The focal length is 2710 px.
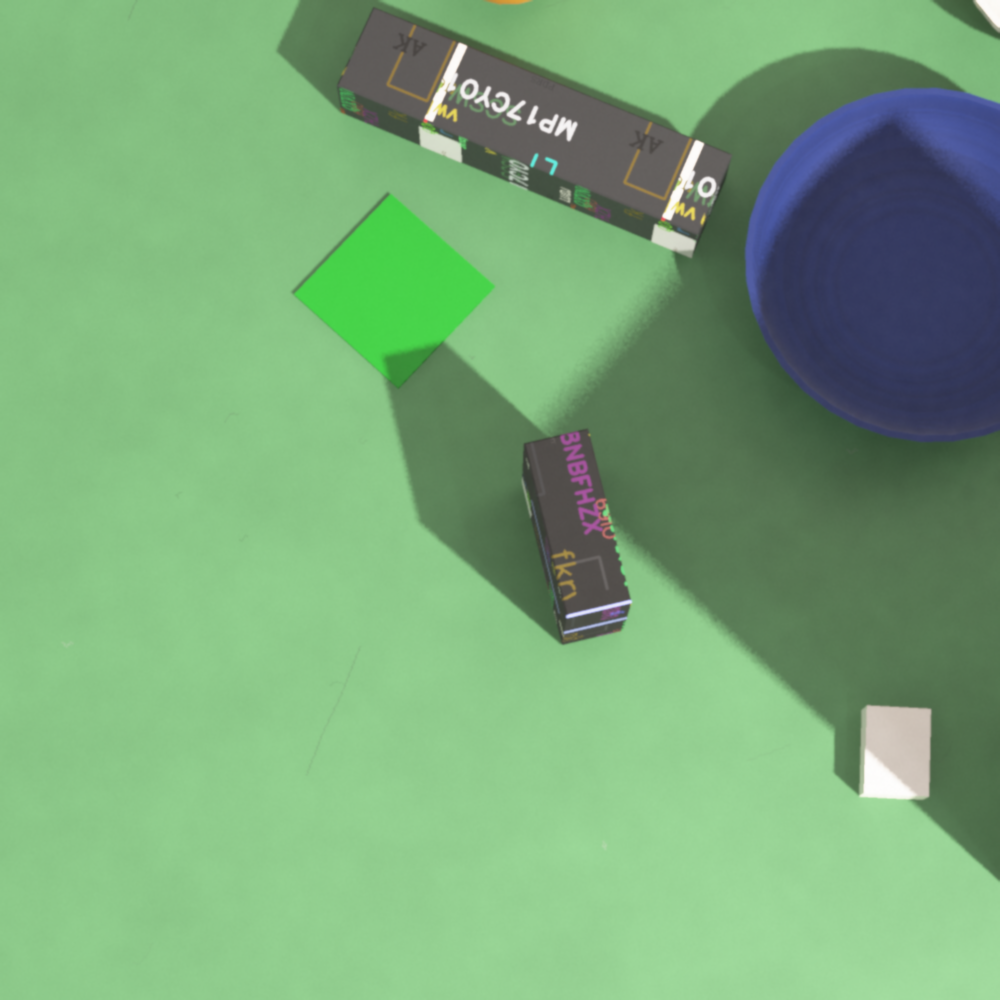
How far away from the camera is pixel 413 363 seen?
1251mm

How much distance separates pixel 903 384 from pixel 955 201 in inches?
3.63

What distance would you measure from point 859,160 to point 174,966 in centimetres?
48.2

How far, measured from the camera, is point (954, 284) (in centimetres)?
125.6

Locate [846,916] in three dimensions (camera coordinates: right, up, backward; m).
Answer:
(0.154, -0.185, -1.205)

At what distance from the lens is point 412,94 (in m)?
1.237

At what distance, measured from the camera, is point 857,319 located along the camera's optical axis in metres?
1.253

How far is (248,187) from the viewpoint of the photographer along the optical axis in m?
1.269

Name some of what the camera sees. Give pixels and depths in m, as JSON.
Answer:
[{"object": "tile", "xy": [394, 291], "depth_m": 1.257}, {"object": "box", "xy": [575, 536], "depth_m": 1.151}]

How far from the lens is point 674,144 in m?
1.233

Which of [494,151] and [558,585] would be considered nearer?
[558,585]

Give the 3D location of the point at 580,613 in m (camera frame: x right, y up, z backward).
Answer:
(0.034, -0.048, -1.145)

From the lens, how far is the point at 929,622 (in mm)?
1230

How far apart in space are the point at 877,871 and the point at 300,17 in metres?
0.481

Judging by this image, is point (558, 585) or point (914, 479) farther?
point (914, 479)

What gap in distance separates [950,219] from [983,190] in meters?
0.020

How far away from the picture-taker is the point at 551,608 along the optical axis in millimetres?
1231
